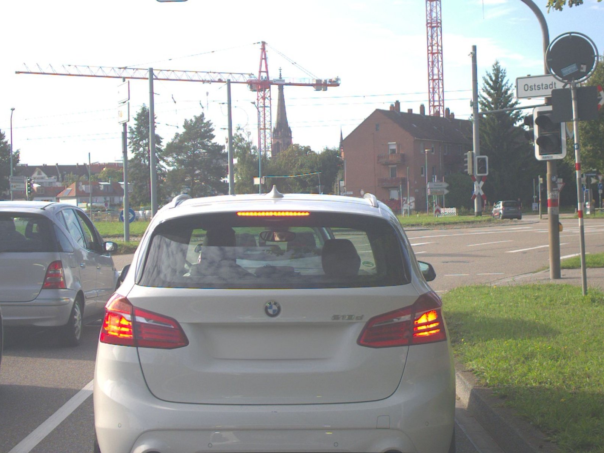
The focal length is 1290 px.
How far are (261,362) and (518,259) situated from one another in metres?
26.2

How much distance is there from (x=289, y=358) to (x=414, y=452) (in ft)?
2.30

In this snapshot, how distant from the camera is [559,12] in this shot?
9650 millimetres

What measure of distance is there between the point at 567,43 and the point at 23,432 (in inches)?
421

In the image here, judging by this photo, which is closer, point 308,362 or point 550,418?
point 308,362

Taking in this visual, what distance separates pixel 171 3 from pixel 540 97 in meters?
6.94

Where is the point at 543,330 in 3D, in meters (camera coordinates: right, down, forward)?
(2.45, 1.05, 13.17)

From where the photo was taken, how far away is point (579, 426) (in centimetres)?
772

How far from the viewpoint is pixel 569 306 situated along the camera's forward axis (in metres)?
16.2

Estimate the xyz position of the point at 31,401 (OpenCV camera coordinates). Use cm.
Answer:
(-212, 135, 1010)

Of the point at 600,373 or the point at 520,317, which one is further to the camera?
the point at 520,317

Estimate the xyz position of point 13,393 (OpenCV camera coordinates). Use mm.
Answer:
(-2350, 1347, 10516)

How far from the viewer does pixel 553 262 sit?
29.8m

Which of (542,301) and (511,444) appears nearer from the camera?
(511,444)

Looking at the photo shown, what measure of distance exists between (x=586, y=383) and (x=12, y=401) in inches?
173

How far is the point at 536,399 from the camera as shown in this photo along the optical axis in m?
8.77

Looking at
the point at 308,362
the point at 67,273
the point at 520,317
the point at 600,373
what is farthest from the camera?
the point at 520,317

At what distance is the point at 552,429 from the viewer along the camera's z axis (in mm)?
7725

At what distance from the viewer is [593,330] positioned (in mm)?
13285

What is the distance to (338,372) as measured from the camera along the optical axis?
19.2 ft

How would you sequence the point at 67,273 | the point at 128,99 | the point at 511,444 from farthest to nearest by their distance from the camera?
1. the point at 128,99
2. the point at 67,273
3. the point at 511,444

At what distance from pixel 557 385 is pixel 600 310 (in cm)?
610

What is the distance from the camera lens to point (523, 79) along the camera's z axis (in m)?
23.9
